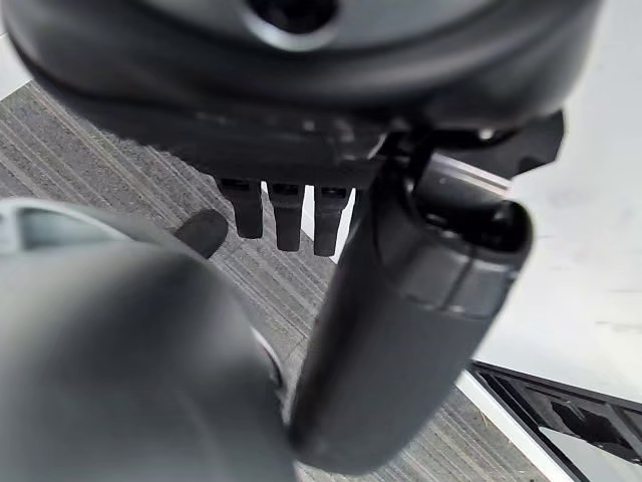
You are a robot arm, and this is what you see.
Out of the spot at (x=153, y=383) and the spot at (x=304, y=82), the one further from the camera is the spot at (x=153, y=383).
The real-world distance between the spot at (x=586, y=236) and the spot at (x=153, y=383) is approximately 232mm.
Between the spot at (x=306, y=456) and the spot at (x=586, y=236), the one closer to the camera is the spot at (x=306, y=456).
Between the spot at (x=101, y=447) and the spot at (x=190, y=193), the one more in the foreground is the spot at (x=101, y=447).
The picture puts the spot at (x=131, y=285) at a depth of 98mm.
